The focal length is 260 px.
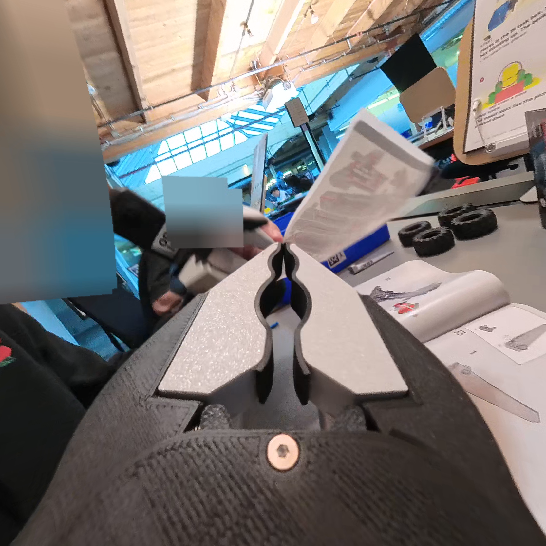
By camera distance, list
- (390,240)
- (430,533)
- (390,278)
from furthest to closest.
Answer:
(390,240) → (390,278) → (430,533)

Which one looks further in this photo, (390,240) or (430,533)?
(390,240)

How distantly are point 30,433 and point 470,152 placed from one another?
0.637 m

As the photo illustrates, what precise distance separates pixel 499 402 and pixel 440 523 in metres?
0.177

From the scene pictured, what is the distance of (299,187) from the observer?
470.3 cm

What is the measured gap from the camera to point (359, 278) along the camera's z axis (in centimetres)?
44.7

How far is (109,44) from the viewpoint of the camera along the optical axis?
3.202 m

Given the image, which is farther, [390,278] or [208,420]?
[390,278]

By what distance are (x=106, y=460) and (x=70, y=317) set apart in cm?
556.7

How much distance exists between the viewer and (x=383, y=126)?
0.101 meters

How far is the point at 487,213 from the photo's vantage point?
0.367 m

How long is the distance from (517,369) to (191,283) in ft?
0.783

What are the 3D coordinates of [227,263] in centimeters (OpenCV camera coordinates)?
(-3.6, -0.9, 21.7)

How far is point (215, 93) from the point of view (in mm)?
4897

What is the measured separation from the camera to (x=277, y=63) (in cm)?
450.4

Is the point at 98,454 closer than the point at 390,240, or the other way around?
the point at 98,454

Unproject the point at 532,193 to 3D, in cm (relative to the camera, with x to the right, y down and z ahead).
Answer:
(41.7, -12.9, 40.3)

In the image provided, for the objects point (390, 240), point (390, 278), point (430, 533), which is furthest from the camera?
point (390, 240)

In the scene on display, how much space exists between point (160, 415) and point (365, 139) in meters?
0.113

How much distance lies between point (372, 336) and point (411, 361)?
0.039ft

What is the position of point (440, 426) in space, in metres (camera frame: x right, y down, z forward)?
(0.036, 0.033, 0.057)

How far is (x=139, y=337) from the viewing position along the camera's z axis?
1.131 meters

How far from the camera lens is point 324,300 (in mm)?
91
